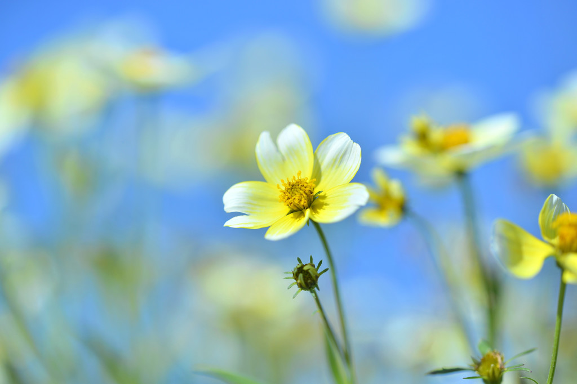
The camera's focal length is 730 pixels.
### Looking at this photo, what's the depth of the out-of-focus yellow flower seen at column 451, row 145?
31.3 cm

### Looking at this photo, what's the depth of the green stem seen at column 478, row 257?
27.4 cm

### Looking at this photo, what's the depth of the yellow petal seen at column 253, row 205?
21.3 cm

